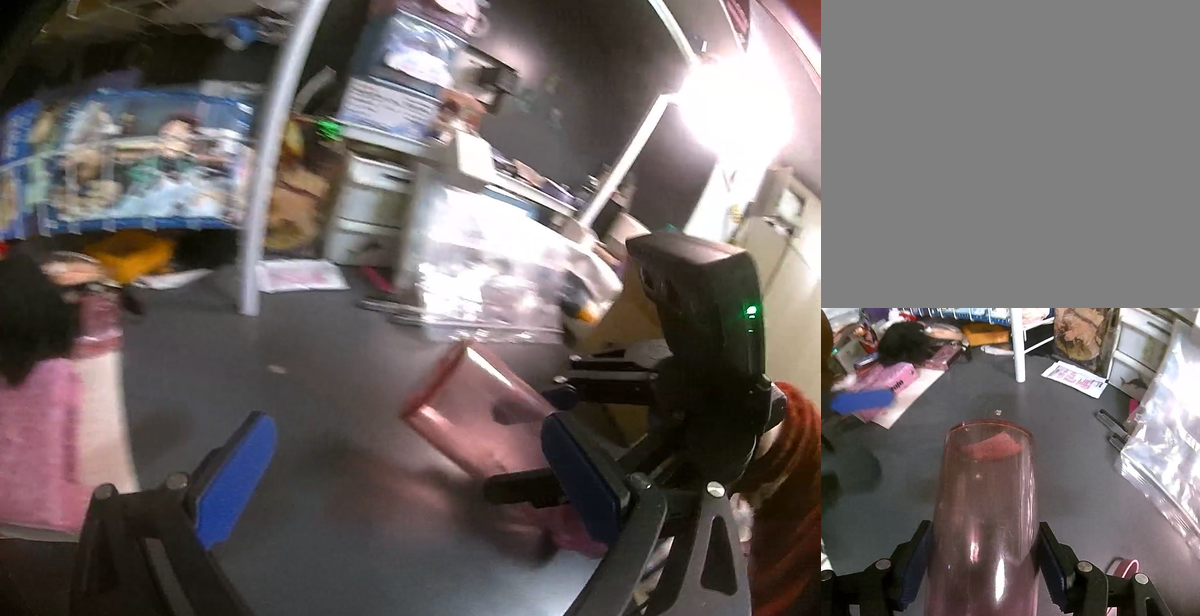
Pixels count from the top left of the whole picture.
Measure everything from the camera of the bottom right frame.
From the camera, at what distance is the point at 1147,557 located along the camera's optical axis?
0.462 feet

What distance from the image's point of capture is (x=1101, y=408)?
216 mm

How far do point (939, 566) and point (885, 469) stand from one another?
0.135 metres

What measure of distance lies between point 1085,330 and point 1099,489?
19.2 cm

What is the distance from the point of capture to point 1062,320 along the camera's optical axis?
8.63 inches

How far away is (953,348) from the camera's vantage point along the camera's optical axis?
0.902 feet

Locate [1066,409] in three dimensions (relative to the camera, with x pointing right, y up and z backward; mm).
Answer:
(59, 55, -209)

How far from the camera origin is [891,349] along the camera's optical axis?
0.753 ft

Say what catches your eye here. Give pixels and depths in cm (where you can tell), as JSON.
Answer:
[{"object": "clear pink plastic cup", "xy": [987, 529]}, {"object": "white pole", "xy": [1015, 311], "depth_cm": 17.9}, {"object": "white leaflet", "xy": [1075, 378], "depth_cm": 23.7}, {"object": "dark grey table", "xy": [1066, 462], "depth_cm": 17.9}]

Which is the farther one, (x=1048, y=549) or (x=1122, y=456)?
(x=1122, y=456)

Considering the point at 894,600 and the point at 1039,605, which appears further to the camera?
the point at 1039,605

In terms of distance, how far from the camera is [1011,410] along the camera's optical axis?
0.205 metres

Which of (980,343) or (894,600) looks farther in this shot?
(980,343)

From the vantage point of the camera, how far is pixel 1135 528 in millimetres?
153

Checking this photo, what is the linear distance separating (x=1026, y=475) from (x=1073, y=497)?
77mm

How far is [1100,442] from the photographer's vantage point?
0.632 ft

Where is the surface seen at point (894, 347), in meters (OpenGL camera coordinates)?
(-0.159, 0.169, -0.230)

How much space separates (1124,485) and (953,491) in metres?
0.155
